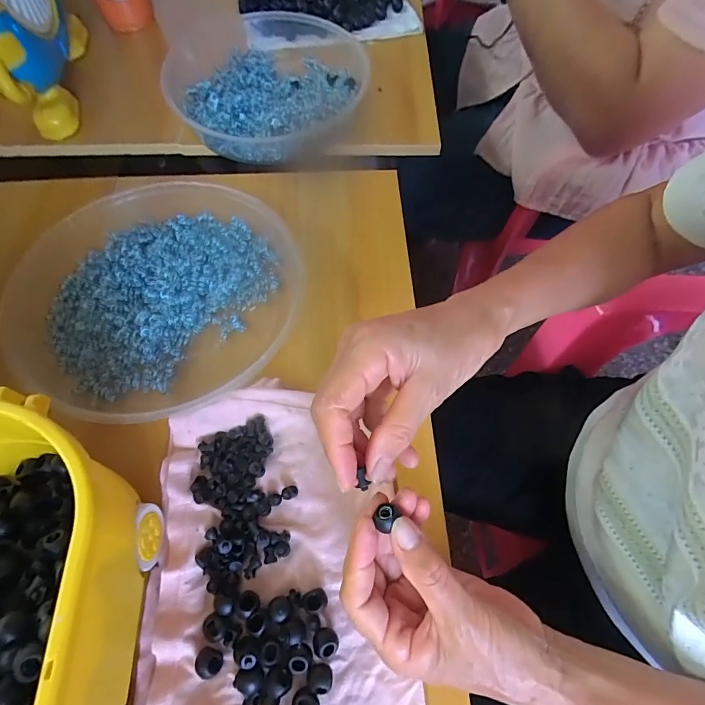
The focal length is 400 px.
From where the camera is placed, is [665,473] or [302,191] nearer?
[665,473]

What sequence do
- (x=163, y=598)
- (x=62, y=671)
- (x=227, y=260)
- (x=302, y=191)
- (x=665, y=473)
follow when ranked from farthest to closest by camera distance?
(x=302, y=191) > (x=227, y=260) > (x=665, y=473) > (x=163, y=598) > (x=62, y=671)

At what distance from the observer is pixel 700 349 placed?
0.247m

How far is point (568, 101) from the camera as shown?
1.563 ft

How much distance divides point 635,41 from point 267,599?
628 mm

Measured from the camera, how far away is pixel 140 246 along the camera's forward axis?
1.242 feet

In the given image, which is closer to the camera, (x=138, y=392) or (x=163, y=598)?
(x=163, y=598)

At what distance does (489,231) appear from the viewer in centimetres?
69.4

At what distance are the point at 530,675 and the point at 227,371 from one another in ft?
0.924

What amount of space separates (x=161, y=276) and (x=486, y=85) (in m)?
0.595

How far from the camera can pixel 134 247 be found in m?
0.378

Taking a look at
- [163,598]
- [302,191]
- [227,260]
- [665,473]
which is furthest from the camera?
[302,191]

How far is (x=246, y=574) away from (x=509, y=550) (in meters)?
0.365

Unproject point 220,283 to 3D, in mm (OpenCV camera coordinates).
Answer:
(-117, -60, 360)

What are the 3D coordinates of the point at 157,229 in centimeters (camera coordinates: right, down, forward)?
(-18.6, -11.5, 39.1)

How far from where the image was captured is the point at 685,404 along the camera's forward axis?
0.853 feet

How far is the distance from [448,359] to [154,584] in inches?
9.34

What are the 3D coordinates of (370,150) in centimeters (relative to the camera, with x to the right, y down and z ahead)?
(1.9, -22.9, 48.2)

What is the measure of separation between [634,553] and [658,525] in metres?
0.029

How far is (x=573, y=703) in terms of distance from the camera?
0.196 m

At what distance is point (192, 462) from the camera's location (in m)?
0.281

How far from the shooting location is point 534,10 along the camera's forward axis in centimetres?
46.3
